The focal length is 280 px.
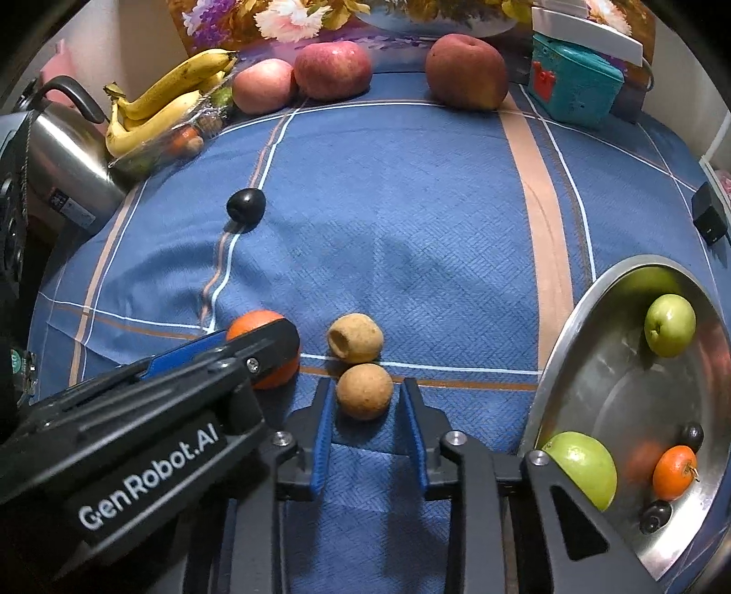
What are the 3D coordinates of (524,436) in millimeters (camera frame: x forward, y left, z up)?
(90, -63, -48)

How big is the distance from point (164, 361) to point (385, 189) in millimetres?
161

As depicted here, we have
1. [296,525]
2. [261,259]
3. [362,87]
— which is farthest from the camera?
[362,87]

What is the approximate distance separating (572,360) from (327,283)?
0.14 m

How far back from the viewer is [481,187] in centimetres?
15.6

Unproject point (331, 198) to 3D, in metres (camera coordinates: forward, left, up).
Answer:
(0.174, 0.022, 0.077)

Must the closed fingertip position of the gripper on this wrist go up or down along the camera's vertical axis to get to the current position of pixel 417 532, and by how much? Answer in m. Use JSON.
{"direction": "down", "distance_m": 0.075}

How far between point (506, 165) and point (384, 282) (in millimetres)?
125

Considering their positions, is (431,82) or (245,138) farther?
(245,138)

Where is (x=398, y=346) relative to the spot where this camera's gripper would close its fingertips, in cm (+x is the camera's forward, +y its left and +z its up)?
(1.1, -1.6, 2.0)

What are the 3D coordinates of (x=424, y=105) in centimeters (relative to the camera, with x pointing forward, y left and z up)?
(19.4, -5.4, 18.5)

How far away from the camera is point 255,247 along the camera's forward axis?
6.86 inches

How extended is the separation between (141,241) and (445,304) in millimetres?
284

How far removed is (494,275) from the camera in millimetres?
138

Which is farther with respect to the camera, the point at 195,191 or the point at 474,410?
the point at 195,191

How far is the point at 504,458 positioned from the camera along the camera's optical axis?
2.82 inches

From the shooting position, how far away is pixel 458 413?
0.411ft

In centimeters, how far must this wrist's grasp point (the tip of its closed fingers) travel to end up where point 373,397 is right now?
1.1

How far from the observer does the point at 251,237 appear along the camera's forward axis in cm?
17.8

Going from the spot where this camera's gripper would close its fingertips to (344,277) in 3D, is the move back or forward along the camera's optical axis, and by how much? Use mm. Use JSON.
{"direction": "forward", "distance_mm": 27}

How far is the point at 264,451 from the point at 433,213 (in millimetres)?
149

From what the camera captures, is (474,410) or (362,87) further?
(362,87)

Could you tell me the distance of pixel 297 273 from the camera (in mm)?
163

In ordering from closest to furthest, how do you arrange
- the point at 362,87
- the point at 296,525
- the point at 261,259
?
the point at 296,525 → the point at 261,259 → the point at 362,87

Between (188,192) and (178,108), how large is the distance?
0.347ft

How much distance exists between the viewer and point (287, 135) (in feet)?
0.68

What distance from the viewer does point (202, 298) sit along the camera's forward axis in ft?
0.56
